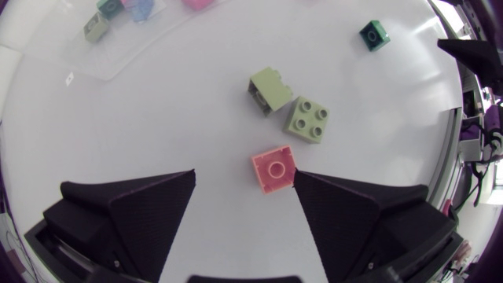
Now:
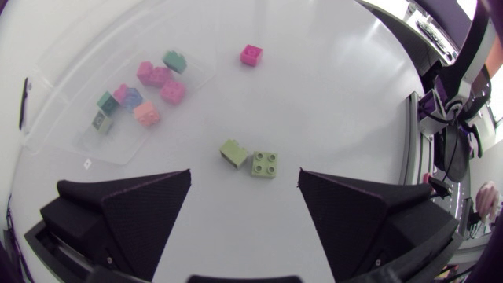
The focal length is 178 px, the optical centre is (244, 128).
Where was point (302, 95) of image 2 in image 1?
[364, 49]
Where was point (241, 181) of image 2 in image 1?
[268, 136]
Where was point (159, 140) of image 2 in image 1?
[162, 52]
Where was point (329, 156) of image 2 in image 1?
[379, 136]
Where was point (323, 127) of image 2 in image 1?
[380, 98]
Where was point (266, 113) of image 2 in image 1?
[321, 53]
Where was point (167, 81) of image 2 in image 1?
out of view
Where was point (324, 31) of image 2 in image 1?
out of view
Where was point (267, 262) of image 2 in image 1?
[269, 252]
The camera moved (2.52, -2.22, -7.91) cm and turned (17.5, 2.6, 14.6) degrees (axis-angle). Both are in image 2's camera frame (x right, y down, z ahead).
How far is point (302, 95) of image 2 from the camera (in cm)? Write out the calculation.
In image 1: (364, 49)
Lens distortion: too large to triangulate
Depth ≈ 29.0 cm
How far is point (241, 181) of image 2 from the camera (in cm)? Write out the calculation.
In image 1: (268, 136)
Lens distortion: small
Corrected for the turn = (268, 136) rotated by (-17.5, -2.6, -14.6) degrees = (269, 186)
Parallax in x = 269 - 241 = 28 px
Pixels from centre = 269 - 244 = 25 px
Depth = (focal length × move right - pixels from centre × move ahead) / parallax = (178 × 2.52 - 25 × (-7.91)) / 28 = (448.56 - (-197.75)) / 28 = 646.31 / 28 = 23.1 cm
